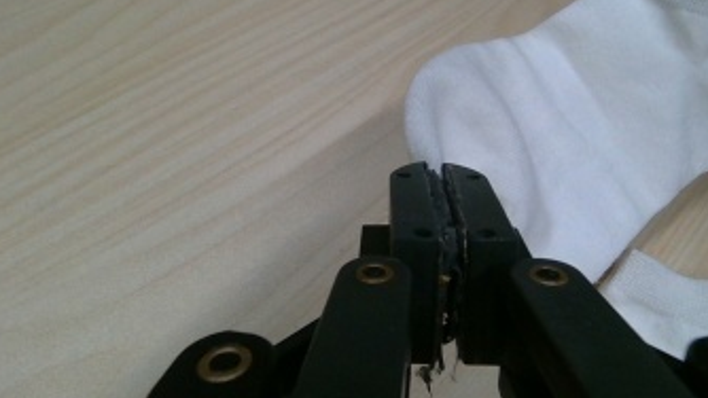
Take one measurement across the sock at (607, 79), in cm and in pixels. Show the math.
Real span ≈ 8.4 cm
Edges: (570, 6), (669, 200)
Span in the image = sqrt((669 - 570)^2 + (200 - 6)^2) = 218 px
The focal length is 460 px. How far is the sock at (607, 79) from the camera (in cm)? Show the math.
Depth = focal length * real span / span in the image = 460 * 8.4 / 218 = 17.7 cm
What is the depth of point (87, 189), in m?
0.148
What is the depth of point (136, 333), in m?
0.130
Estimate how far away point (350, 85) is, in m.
0.190
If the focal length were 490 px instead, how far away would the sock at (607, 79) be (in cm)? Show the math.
Depth = focal length * real span / span in the image = 490 * 8.4 / 218 = 18.9 cm
